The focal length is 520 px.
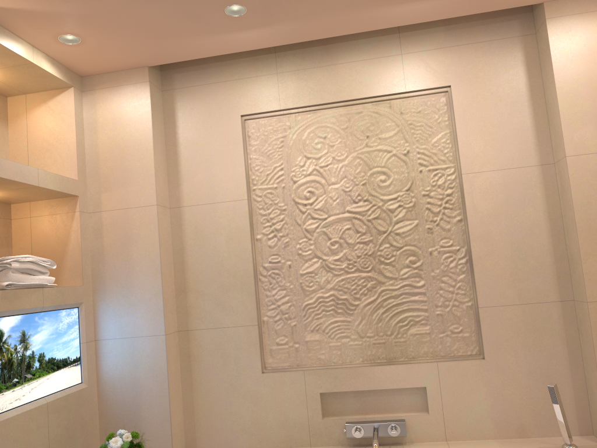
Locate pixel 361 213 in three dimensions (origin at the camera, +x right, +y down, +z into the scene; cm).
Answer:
(32, -5, 259)

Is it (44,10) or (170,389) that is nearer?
(44,10)

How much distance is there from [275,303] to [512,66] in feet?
5.38

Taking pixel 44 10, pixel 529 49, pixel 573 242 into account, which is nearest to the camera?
pixel 44 10

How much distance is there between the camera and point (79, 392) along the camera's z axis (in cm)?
240

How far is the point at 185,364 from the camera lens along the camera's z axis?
8.65 ft

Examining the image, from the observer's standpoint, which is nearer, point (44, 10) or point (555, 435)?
point (44, 10)

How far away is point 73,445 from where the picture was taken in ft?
7.59

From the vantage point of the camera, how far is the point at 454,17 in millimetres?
2568

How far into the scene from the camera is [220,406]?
2.59 metres

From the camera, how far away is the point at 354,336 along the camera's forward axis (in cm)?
254

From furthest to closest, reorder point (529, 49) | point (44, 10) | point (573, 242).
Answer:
point (529, 49) → point (573, 242) → point (44, 10)

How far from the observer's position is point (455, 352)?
2456 millimetres

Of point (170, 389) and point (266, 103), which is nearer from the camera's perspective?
point (170, 389)

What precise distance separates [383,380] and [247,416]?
698mm

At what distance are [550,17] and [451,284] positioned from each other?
1301 mm

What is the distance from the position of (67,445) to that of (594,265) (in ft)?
7.96

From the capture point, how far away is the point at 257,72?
8.89ft

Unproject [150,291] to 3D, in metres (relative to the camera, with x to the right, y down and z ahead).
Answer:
(-0.73, 0.33, 2.54)

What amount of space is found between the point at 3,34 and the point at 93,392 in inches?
65.4

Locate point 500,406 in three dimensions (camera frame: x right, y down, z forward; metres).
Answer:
(0.93, 0.84, 2.38)

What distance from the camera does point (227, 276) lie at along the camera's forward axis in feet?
8.67

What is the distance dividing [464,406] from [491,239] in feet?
2.59
